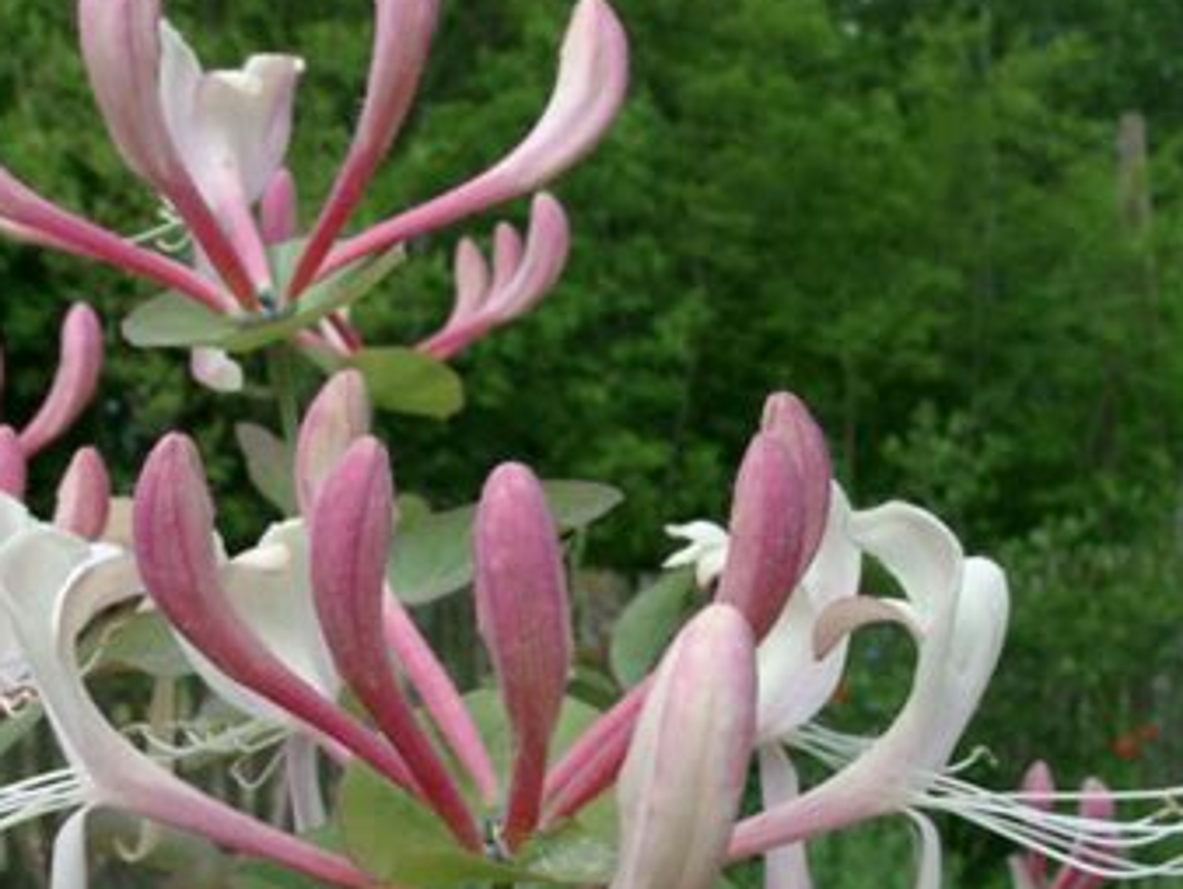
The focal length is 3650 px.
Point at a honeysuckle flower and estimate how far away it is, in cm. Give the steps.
Pixel: (743, 579)
Endpoints: (561, 820), (824, 439)
Span in pixels = sqrt((824 - 561)**2 + (820 - 439)**2) = 463 px
Real span ~ 4.7 cm
Depth = focal length * real span / span in pixels = 3650 * 4.7 / 463 = 37.1 cm
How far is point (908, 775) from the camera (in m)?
0.398
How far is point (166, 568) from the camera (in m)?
0.372
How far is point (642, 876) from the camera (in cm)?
35.9
